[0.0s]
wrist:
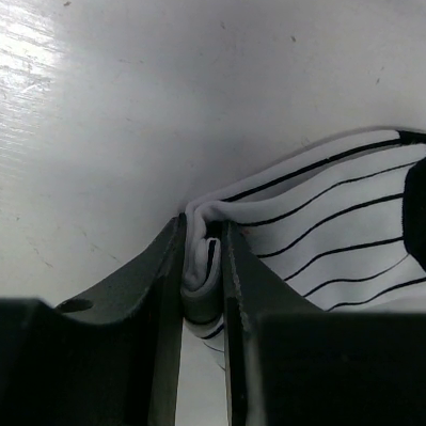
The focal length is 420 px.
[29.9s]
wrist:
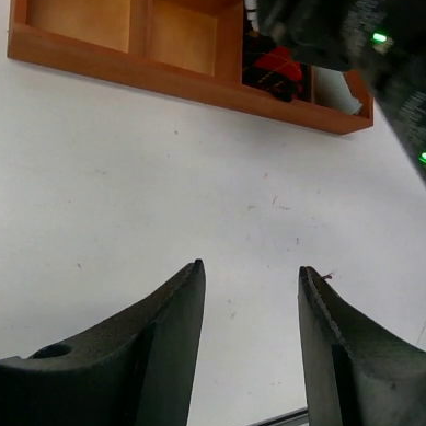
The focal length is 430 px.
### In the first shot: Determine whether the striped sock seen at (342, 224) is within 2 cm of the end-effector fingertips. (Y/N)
N.

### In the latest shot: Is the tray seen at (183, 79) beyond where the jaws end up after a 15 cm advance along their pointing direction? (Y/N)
Y.

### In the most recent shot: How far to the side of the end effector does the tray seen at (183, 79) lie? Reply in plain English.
Maybe 6.6 cm left.

